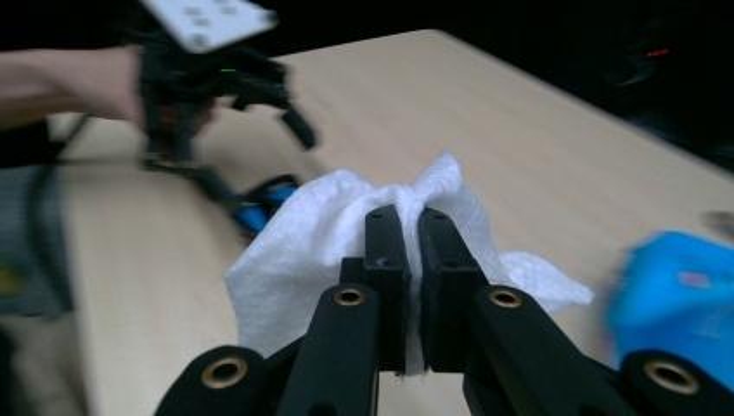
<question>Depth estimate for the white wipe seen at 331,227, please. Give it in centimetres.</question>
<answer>9.4 centimetres.</answer>
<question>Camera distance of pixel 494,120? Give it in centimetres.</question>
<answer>46.7 centimetres.</answer>
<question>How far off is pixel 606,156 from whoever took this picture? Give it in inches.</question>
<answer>16.5 inches.</answer>
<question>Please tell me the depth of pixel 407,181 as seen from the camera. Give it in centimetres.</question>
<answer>37.6 centimetres.</answer>
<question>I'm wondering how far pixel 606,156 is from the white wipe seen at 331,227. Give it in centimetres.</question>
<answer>43.2 centimetres.</answer>
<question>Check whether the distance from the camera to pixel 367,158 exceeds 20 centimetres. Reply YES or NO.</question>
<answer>YES.</answer>
